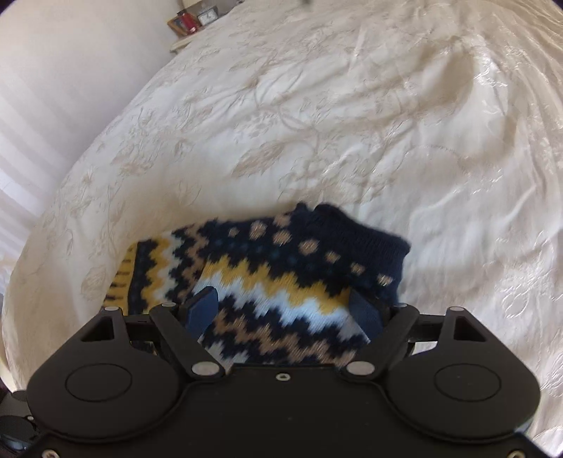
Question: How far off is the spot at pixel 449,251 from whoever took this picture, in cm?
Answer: Around 15.8 centimetres.

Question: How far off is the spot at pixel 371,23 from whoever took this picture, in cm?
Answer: Around 35.5 centimetres.

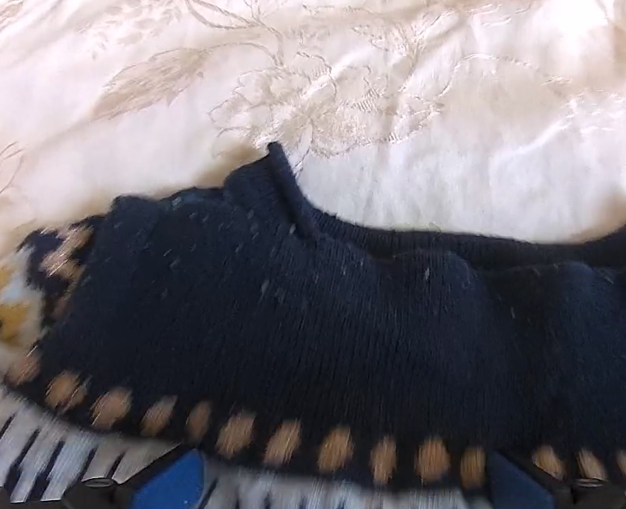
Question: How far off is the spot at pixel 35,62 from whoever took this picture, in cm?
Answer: Around 23.8 centimetres.

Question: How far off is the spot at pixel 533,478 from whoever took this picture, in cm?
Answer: Around 9.8 centimetres.

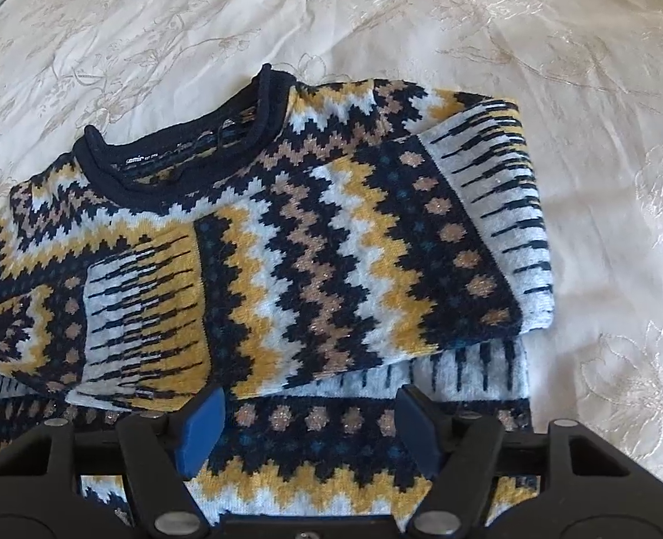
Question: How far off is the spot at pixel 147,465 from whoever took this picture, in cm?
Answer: Around 6.9 centimetres.

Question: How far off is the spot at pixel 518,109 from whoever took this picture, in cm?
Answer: Around 23.4 centimetres.

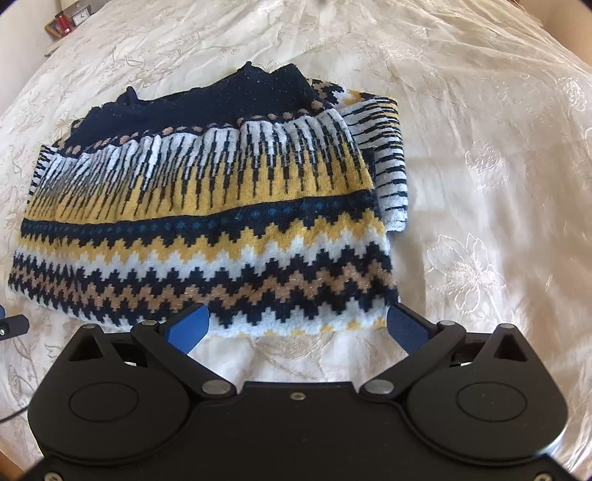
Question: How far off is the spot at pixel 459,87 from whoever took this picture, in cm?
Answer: Around 22.8 centimetres.

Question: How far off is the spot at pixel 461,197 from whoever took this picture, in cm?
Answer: Around 20.2 centimetres.

